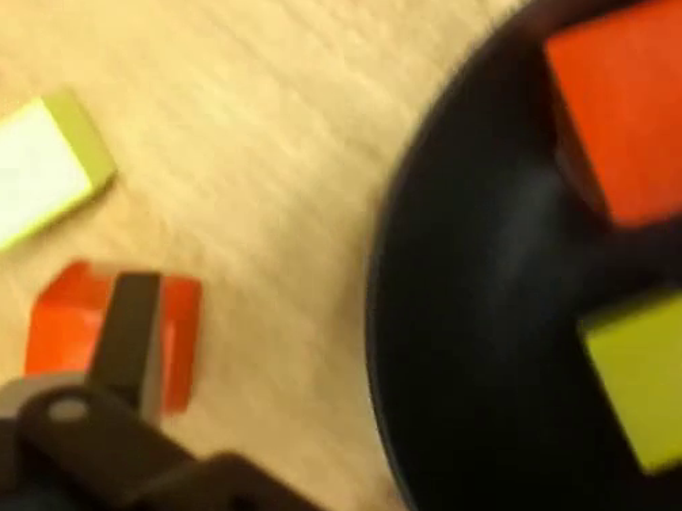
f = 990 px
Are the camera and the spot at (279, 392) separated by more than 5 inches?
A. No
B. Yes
B.
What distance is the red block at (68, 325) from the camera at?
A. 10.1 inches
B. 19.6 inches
A.
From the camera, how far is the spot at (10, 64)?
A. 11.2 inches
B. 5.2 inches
A.
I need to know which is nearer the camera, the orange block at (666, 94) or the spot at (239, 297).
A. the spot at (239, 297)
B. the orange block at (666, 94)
B.
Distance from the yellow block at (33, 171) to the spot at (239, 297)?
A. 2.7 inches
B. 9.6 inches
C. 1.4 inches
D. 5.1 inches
A.
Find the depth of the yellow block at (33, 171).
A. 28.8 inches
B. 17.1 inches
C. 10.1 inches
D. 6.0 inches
C.
